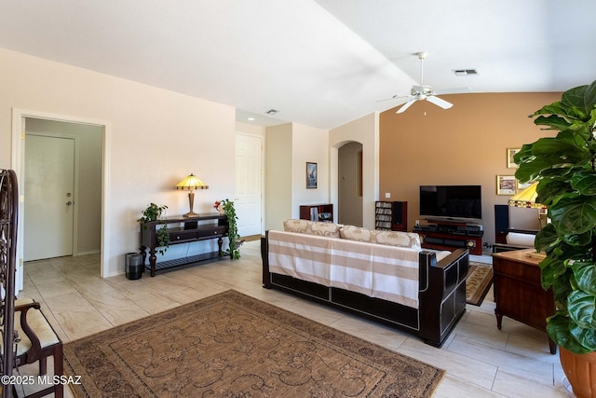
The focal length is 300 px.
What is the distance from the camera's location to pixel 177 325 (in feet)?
8.79

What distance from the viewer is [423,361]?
215 cm

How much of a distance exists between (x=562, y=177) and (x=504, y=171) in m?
4.84

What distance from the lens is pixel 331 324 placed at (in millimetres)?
2711

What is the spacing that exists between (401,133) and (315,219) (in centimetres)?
282

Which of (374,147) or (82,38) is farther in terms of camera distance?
(374,147)

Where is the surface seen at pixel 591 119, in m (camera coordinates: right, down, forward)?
(1.45, -0.39, 1.47)

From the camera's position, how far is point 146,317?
2.84m

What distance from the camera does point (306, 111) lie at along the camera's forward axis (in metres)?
6.36

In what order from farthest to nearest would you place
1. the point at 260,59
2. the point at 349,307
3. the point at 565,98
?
1. the point at 260,59
2. the point at 349,307
3. the point at 565,98

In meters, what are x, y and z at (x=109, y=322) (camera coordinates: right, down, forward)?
(-1.74, 1.14, 2.73)

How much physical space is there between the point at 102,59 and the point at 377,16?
327 cm

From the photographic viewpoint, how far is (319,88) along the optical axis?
534cm

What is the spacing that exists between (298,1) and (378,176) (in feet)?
15.5

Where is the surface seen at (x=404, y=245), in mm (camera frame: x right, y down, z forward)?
(911, 398, 2537)

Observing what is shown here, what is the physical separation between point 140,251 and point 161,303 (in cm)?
153

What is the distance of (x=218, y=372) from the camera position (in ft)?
6.59

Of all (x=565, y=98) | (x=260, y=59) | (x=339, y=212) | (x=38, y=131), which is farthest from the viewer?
(x=339, y=212)

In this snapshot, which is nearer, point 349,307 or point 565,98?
point 565,98

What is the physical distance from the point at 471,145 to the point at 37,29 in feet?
22.3

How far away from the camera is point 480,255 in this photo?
17.8 feet

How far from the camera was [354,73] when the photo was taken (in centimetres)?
491

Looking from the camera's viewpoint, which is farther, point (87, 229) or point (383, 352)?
point (87, 229)
